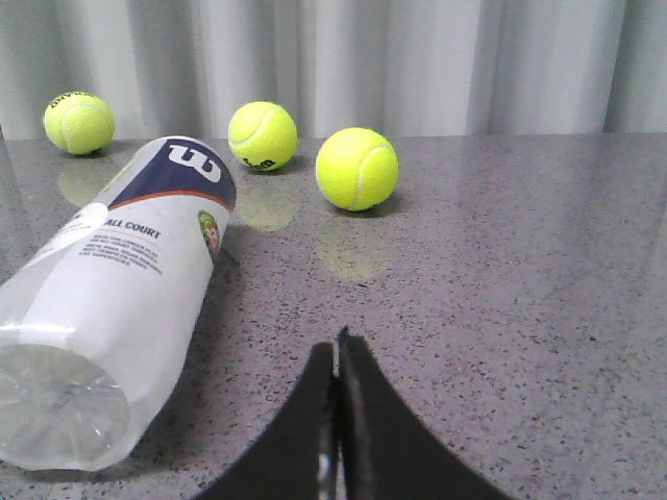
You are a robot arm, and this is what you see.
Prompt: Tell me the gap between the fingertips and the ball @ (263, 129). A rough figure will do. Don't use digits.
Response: Three hundred ninety-three millimetres

